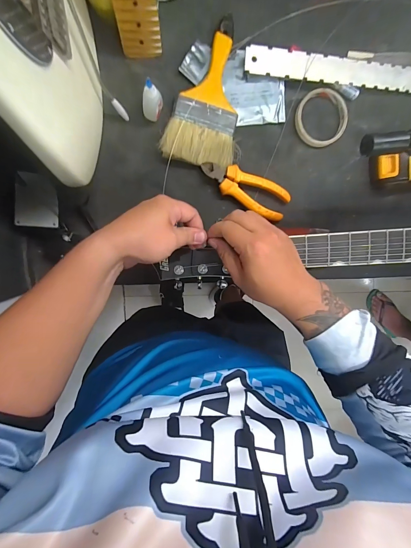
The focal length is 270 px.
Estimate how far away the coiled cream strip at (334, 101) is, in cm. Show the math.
Edge pixels: (321, 87), (321, 148)
True span across the line of sight: about 10.0 cm
Span in pixels = 148 - 87 = 61 px
Distance = focal length * true span / span in pixels = 270 * 10.0 / 61 = 44.3 cm
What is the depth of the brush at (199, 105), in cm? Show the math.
Edge pixels: (228, 15), (213, 164)
True span across the line of sight: about 22.9 cm
Span in pixels = sqrt((228 - 213)^2 + (164 - 15)^2) = 150 px
Distance = focal length * true span / span in pixels = 270 * 22.9 / 150 = 41.2 cm
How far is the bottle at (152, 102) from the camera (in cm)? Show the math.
Edge pixels: (150, 78), (149, 121)
True span across the line of sight: about 6.1 cm
Span in pixels = sqrt((150 - 149)^2 + (121 - 78)^2) = 43 px
Distance = focal length * true span / span in pixels = 270 * 6.1 / 43 = 38.3 cm
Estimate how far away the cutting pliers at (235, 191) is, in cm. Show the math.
Edge pixels: (203, 172), (282, 214)
True span across the line of sight: about 14.7 cm
Span in pixels = sqrt((282 - 203)^2 + (214 - 172)^2) = 89 px
Distance = focal length * true span / span in pixels = 270 * 14.7 / 89 = 44.6 cm
